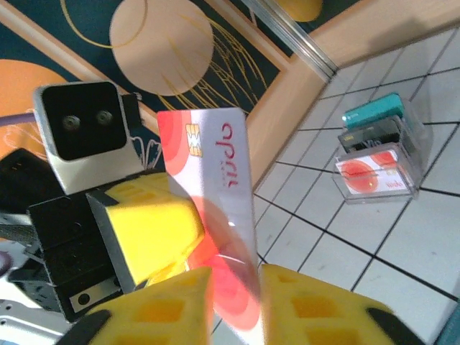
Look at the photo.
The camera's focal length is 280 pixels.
the move, not forward, that aims the claw at the card at pixel x=216, y=180?

Left 0.6cm, up 3.0cm

If the gripper moves 3.2cm in the direction it points, is it still short of the card at pixel x=216, y=180, or not? (Y/N)

N

